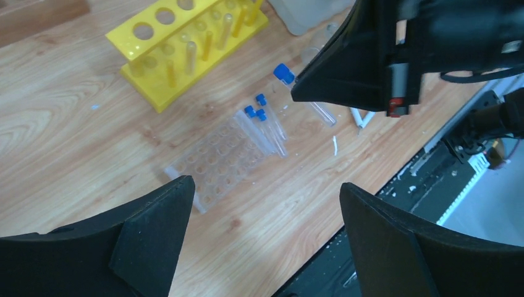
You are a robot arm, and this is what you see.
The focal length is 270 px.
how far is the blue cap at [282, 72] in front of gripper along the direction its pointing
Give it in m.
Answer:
The blue cap at [282, 72] is 0.123 metres ahead.
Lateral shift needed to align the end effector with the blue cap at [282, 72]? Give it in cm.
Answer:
Maybe 1.2 centimetres to the right.
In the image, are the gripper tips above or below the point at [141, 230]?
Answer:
In the image, the gripper tips are above the point at [141, 230].
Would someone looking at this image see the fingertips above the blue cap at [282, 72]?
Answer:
No.
